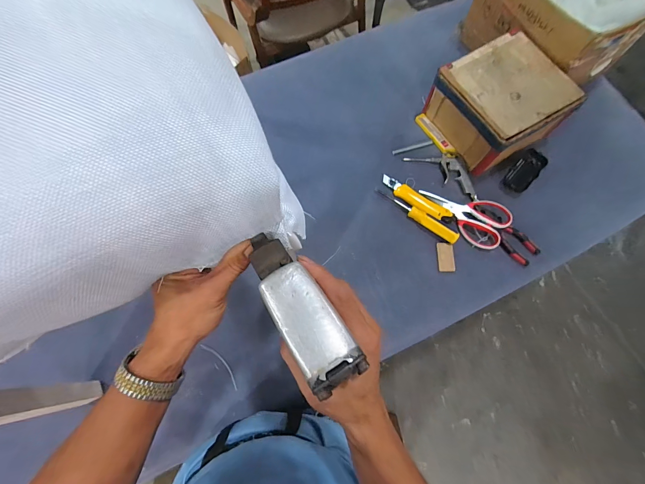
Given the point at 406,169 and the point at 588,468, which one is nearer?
the point at 406,169

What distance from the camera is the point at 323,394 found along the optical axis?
0.190 metres

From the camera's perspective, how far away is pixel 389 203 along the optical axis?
682mm

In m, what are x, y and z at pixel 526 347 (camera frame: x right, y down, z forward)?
(0.877, 0.455, 1.303)

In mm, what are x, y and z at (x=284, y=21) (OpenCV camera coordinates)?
(-160, -930, 1278)

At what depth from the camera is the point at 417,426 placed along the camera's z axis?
123.1cm

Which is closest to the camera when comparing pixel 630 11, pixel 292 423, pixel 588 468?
pixel 292 423

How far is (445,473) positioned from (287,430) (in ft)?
3.581

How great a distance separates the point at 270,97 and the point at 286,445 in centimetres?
70.4

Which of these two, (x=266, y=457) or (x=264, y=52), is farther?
(x=264, y=52)

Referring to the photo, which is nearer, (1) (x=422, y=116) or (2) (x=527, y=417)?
(1) (x=422, y=116)

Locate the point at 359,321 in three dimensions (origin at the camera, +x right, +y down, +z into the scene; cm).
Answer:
(3.0, 6.4, 24.5)

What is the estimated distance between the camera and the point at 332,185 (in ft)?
2.274

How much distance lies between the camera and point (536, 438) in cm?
116.7

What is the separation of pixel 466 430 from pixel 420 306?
925 millimetres

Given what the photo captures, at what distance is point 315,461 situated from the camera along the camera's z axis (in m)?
0.375

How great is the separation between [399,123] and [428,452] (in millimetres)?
1238

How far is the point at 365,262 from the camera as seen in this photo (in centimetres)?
64.8

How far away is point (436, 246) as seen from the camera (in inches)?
25.73

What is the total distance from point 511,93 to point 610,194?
1.420ft

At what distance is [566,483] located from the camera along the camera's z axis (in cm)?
111.1

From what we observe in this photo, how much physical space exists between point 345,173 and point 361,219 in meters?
0.114

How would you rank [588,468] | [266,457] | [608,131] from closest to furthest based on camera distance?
[266,457] < [608,131] < [588,468]
